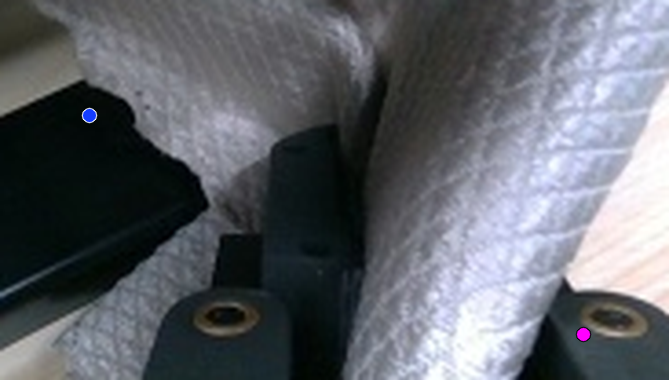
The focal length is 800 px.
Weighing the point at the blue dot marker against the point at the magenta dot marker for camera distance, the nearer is the point at the magenta dot marker.
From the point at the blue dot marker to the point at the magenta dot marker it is 7 centimeters.
